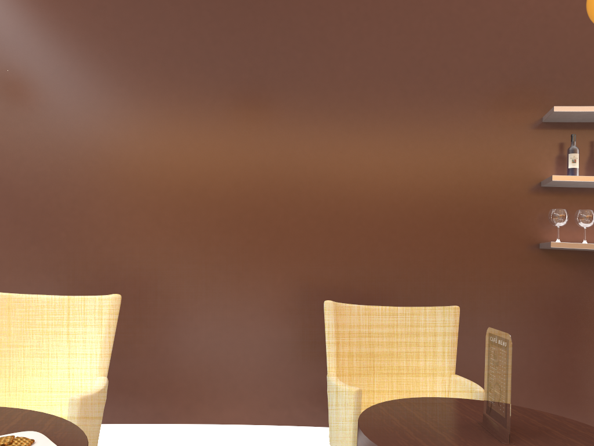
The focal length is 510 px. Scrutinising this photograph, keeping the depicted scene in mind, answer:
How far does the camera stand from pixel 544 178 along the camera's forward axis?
3.50m

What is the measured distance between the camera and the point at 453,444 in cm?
157

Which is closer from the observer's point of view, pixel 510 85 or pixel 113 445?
pixel 113 445

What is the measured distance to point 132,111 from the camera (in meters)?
3.41

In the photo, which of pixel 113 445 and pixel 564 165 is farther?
pixel 564 165

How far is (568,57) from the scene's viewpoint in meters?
3.53

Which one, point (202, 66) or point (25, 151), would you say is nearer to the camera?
point (25, 151)

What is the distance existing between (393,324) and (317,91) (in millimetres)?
1724

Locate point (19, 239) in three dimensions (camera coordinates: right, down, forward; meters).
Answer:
(-1.74, 0.10, 3.22)

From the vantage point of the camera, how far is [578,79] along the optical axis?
350 cm

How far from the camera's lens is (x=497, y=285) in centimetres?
349

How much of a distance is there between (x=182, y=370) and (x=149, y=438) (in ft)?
1.58

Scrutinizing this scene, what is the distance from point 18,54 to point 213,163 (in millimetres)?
1393

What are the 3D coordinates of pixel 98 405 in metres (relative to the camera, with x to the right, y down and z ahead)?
(-0.76, 0.69, 1.96)

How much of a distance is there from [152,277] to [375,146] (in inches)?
68.9

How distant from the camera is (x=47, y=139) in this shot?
3.29 m

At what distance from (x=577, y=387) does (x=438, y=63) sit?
236 centimetres

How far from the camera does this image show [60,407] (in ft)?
7.38

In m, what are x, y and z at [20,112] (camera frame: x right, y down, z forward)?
(-1.75, -0.70, 3.26)

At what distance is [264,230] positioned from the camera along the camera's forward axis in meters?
3.50

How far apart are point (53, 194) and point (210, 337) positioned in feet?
4.48
